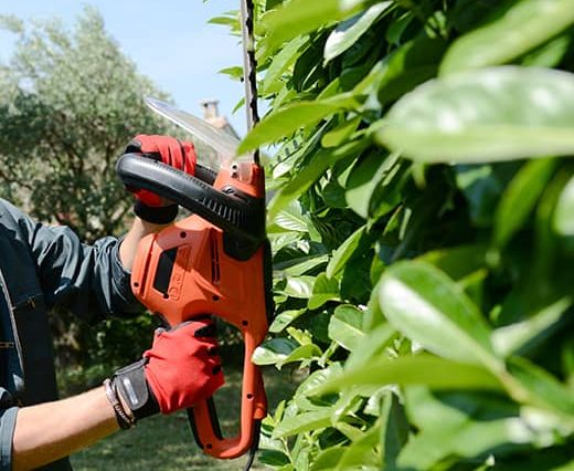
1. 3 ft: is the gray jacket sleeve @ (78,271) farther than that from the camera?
yes
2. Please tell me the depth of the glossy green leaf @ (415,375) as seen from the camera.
Approximately 2.8 ft.
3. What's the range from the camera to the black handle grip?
Looks like 4.9 ft.
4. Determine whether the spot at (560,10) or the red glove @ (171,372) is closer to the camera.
The spot at (560,10) sits closer.
